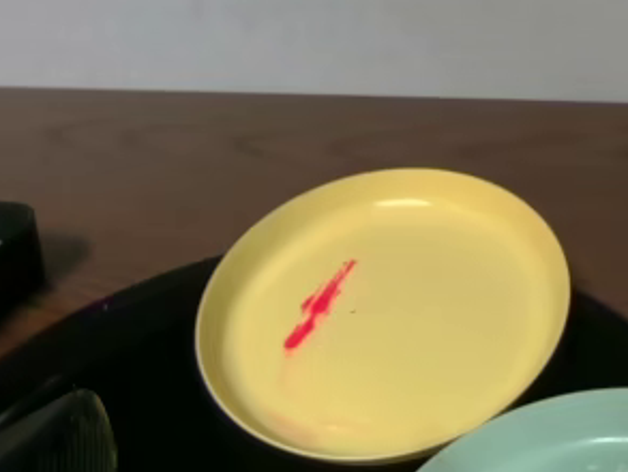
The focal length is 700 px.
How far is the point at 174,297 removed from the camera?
0.40 m

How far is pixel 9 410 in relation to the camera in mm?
361

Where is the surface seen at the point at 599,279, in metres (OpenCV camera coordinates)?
(0.157, 0.025, 0.366)

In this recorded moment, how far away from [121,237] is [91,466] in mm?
398

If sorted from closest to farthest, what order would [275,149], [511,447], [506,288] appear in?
[511,447] → [506,288] → [275,149]

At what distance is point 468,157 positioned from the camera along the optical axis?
49.9 centimetres

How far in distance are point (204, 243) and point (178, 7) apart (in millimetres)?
282

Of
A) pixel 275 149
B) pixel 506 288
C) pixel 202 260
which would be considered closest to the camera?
pixel 506 288

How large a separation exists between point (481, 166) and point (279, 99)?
230mm

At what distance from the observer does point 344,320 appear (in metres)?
0.35

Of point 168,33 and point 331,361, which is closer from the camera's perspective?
point 331,361

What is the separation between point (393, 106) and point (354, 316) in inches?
11.62

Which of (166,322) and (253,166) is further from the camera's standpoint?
(253,166)

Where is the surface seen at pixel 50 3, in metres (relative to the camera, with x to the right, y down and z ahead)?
(-0.247, -0.223, 0.695)

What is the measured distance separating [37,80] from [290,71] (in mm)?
288

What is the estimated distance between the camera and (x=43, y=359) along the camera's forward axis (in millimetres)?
381

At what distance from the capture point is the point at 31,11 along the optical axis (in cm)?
71.1

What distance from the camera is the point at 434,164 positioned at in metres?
0.50

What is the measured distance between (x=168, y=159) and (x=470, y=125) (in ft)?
0.79

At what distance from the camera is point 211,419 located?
32.6 cm

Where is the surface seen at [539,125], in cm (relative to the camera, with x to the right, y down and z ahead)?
(17.8, -8.7, 52.5)

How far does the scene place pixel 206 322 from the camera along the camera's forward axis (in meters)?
0.36

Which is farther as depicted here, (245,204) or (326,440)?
(245,204)
